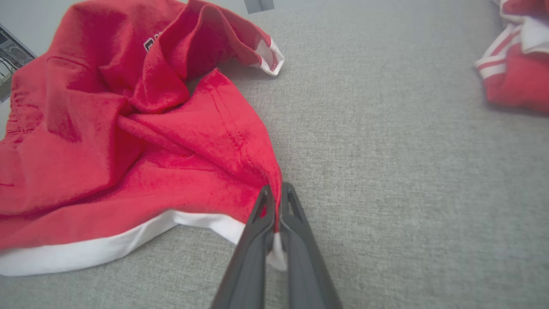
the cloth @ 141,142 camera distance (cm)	13.6
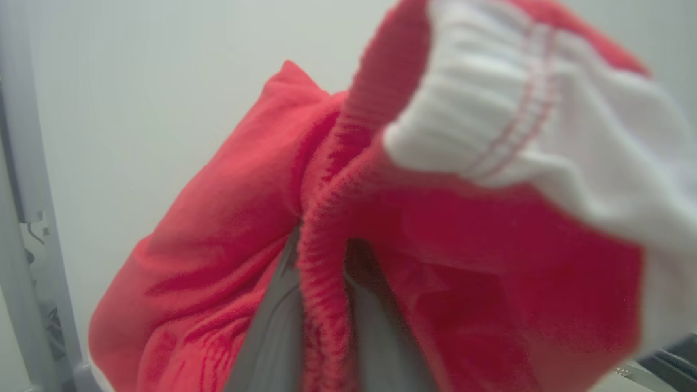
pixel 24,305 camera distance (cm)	41.2
